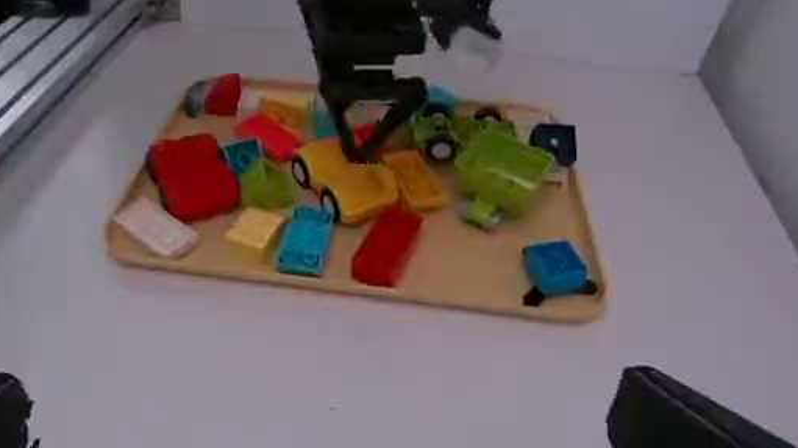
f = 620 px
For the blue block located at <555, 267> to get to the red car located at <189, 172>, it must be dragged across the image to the left.
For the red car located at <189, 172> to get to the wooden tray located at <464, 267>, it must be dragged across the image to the right.
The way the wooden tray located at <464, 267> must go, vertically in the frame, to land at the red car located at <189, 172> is up.
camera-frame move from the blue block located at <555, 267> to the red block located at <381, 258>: 12 cm to the left, 1 cm up and 1 cm forward
